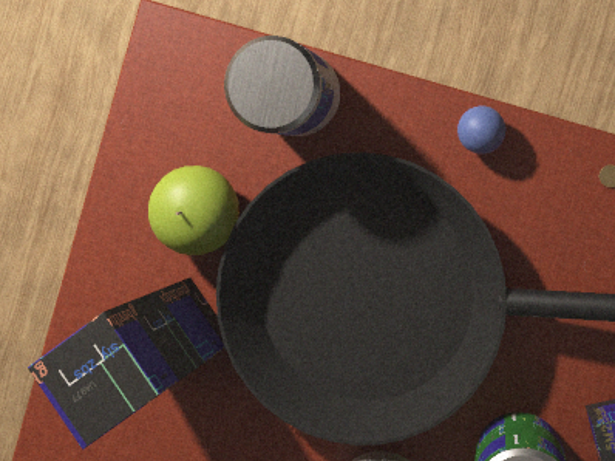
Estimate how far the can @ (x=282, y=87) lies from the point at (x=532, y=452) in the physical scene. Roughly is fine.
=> Approximately 328 mm.
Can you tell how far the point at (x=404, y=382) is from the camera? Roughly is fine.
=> Approximately 826 mm.
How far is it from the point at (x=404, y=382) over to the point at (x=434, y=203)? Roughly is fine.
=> Approximately 157 mm.
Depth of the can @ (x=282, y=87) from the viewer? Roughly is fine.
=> Approximately 719 mm.
